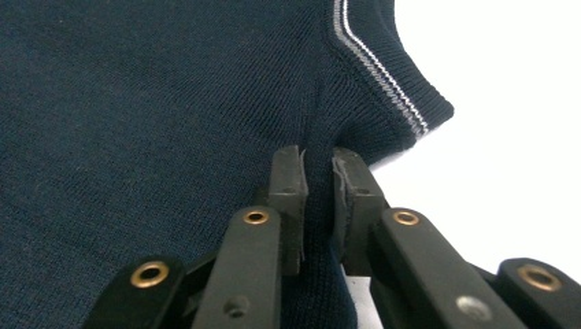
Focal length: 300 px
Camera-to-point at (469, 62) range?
16.0 cm
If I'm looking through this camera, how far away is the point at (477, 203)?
12.6 cm
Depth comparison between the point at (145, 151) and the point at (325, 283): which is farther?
the point at (145, 151)
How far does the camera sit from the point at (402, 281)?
6.0 cm
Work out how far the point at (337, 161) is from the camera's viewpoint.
9.7 cm
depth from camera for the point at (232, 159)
11.9 cm
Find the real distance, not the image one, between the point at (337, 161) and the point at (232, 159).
4.5 cm
